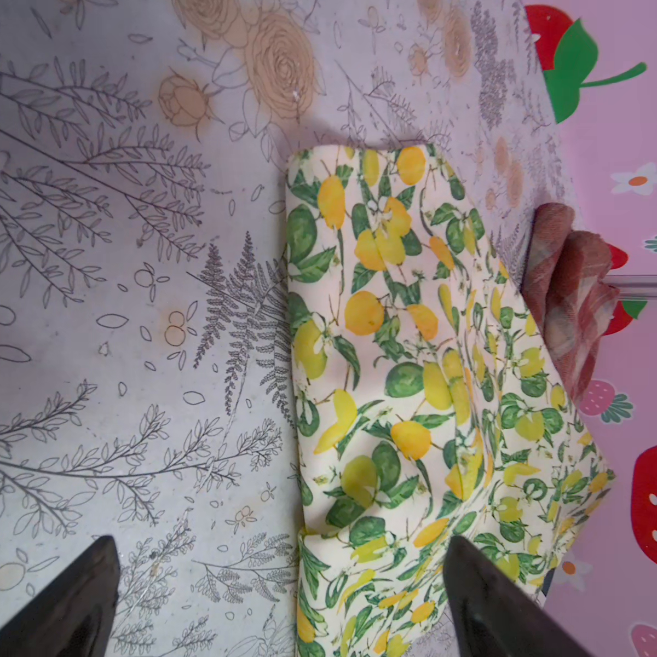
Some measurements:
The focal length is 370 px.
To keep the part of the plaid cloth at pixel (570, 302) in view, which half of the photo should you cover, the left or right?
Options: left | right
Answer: left
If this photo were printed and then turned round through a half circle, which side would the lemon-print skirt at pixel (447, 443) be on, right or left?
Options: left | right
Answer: left
